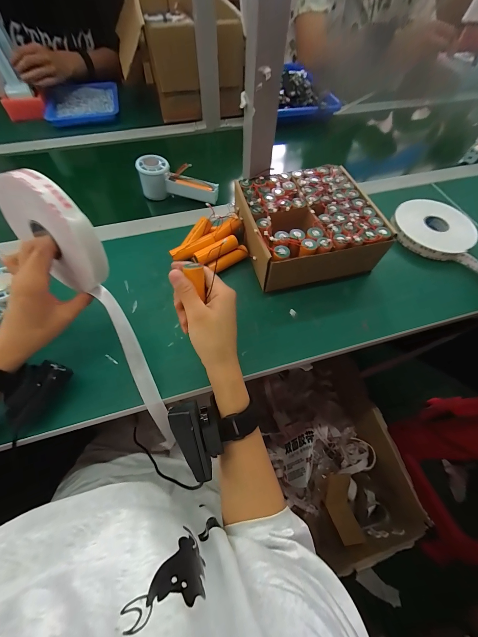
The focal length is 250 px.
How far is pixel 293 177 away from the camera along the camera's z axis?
1.359 feet

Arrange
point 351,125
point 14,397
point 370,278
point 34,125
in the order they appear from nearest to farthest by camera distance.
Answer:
1. point 14,397
2. point 370,278
3. point 34,125
4. point 351,125

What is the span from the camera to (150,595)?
0.150 m

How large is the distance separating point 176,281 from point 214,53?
0.621 meters

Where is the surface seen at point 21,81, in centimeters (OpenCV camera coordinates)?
(-52.9, -57.5, 60.6)

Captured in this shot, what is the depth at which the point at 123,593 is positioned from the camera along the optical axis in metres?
0.155

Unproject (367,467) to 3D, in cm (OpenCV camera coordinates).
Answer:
(35.2, 40.7, 68.2)

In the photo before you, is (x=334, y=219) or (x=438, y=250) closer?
(x=334, y=219)

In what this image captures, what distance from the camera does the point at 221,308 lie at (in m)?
0.246

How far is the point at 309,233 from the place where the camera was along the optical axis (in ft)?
1.149

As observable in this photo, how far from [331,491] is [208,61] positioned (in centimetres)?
107.1

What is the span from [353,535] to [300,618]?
2.030ft

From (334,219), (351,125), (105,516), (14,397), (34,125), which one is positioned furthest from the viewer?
(351,125)

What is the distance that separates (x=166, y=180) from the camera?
18.33 inches

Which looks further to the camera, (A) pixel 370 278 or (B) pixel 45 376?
(A) pixel 370 278

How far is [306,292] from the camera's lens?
0.387 meters

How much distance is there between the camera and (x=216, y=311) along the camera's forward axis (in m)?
0.245

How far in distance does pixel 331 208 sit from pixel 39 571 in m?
0.478

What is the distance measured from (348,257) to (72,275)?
13.89 inches

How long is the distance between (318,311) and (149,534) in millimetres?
312

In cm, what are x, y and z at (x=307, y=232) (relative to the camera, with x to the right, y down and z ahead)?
(9.6, -12.1, 35.0)

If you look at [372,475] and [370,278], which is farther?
[372,475]

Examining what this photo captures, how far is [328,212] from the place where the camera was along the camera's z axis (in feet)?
1.219
